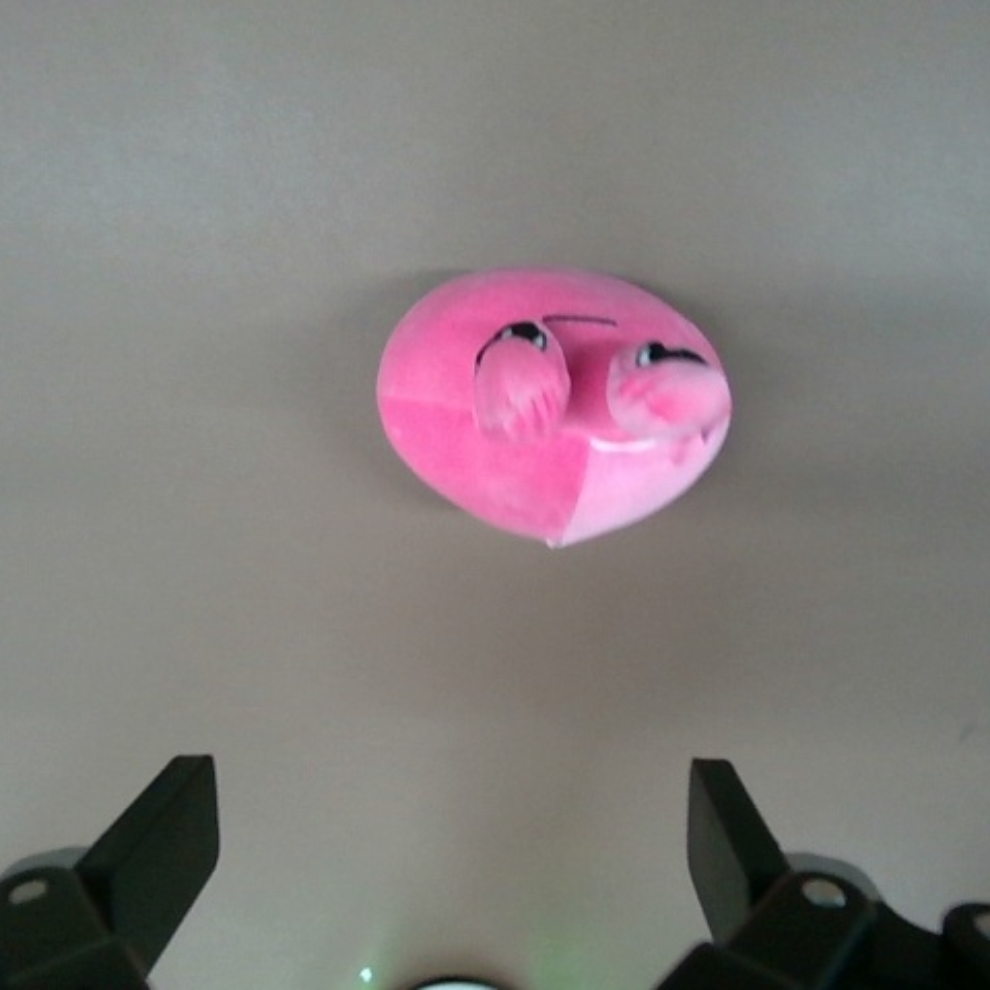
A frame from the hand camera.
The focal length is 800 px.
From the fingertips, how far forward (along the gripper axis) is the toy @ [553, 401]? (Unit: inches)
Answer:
6.6 in
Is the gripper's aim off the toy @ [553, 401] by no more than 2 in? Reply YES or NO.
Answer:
NO
